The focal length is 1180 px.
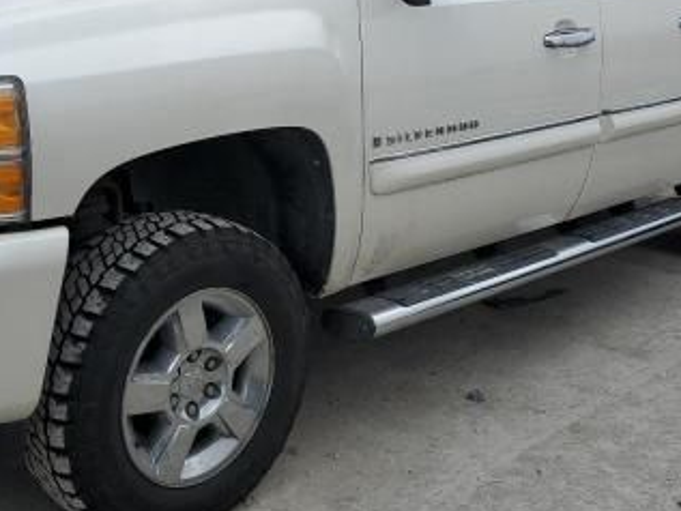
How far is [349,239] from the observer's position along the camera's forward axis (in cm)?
318

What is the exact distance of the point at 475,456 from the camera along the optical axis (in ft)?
11.4

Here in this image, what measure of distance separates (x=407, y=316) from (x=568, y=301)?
1.81 meters

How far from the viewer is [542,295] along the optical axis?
198 inches

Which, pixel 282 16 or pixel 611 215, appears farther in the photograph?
pixel 611 215

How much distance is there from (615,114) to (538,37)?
0.60m

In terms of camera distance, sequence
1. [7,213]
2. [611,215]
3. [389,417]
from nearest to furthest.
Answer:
[7,213], [389,417], [611,215]

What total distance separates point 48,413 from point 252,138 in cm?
90

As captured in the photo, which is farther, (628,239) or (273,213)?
(628,239)

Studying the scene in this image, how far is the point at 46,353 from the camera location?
243cm

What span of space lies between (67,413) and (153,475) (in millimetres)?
336

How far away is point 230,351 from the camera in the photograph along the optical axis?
9.41 ft

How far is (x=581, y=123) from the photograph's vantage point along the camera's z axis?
12.9 feet

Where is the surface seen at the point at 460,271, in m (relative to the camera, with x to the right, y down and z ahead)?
(0.37, 0.05, 3.72)

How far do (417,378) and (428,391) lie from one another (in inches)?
4.6

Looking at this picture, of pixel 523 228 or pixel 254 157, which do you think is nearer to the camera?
pixel 254 157

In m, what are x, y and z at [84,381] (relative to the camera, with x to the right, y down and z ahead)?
(-0.56, 0.27, 2.53)

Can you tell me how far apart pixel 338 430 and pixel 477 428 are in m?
0.43

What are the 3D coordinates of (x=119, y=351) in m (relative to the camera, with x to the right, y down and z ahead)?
(-0.49, 0.21, 2.57)

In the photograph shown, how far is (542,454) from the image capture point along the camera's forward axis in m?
3.52

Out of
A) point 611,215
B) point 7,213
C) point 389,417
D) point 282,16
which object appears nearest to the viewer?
point 7,213

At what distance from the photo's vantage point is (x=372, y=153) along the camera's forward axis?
3.14m

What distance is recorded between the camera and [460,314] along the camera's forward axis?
475cm
